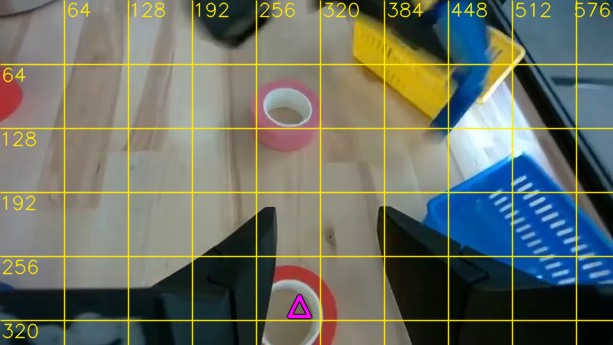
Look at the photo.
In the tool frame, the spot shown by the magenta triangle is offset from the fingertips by 0.6 inches to the left, 4.3 inches down and 3.0 inches forward.
